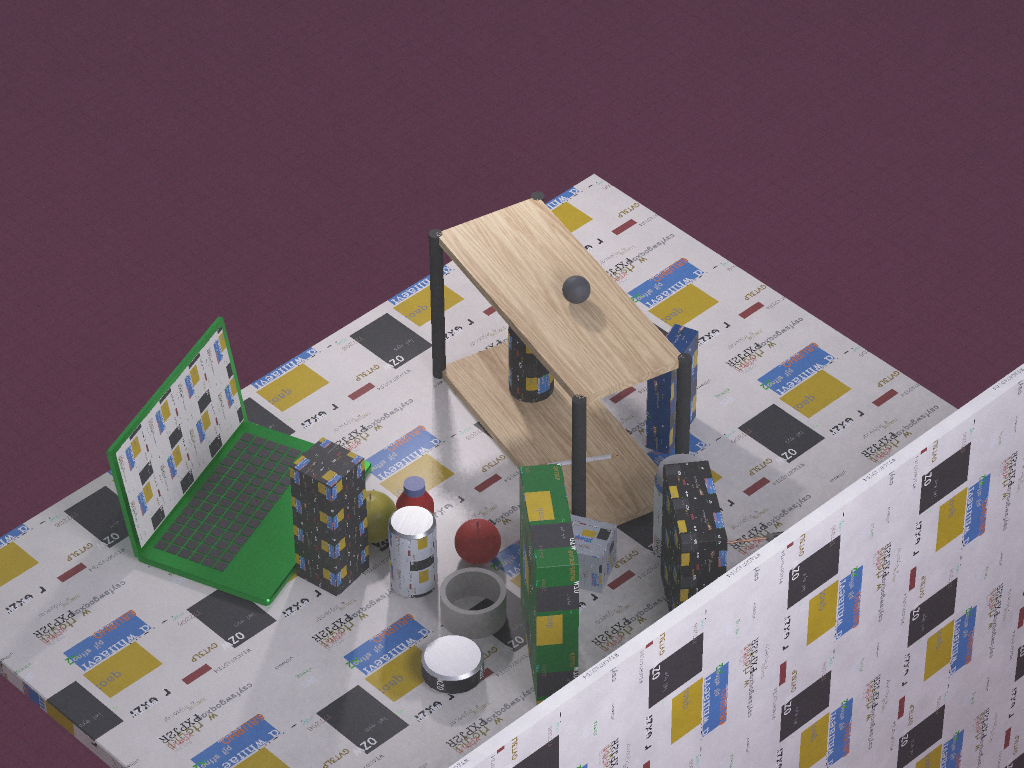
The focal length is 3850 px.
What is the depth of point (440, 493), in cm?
549.1
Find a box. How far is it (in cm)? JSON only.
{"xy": [548, 579], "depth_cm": 502.4}
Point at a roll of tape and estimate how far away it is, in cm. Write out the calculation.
Location: (475, 619)
Edge pixels: (440, 603), (505, 603)
Apparent size = 505 - 440 = 65 px
True size ≈ 8.9 cm
Distance from the camera = focal length · true size / apparent size = 3850 · 8.9 / 65 = 527.2 cm
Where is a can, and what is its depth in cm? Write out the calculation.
Location: (452, 664)
Edge pixels: (421, 664), (483, 664)
Apparent size = 483 - 421 = 62 px
True size ≈ 8.4 cm
Distance from the camera = focal length · true size / apparent size = 3850 · 8.4 / 62 = 521.6 cm
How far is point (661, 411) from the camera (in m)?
5.497
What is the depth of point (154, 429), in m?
5.360
